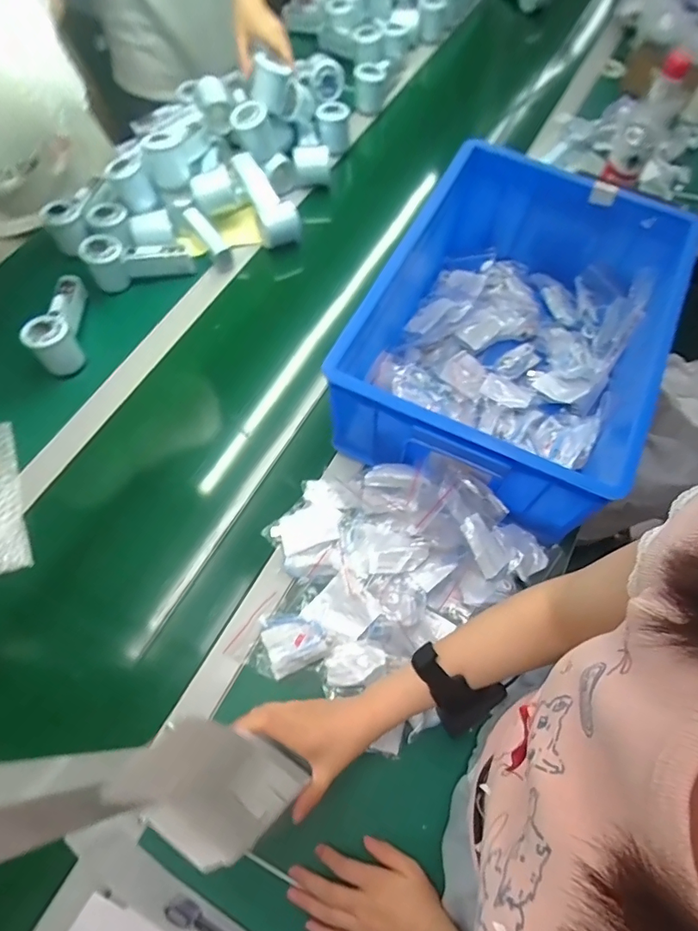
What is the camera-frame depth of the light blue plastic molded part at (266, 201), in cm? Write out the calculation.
Edge pixels: (247, 152), (285, 245)
True span parallel to the image plane ≈ 16.3 cm
Span in pixels = √((285 - 247)² + (245 - 152)²) = 100 px
Focal length ≈ 480 px
Distance = focal length · true span / span in pixels = 480 · 16.3 / 100 = 78.2 cm
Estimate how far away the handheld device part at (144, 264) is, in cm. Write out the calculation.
Edge pixels: (78, 251), (195, 273)
True span parallel to the image plane ≈ 18.5 cm
Span in pixels = √((195 - 78)² + (273 - 251)²) = 119 px
Distance = focal length · true span / span in pixels = 480 · 18.5 / 119 = 74.6 cm
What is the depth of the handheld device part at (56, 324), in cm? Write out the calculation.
Edge pixels: (62, 276), (62, 378)
True span parallel to the image plane ≈ 14.7 cm
Span in pixels = 378 - 276 = 102 px
Distance = focal length · true span / span in pixels = 480 · 14.7 / 102 = 69.2 cm
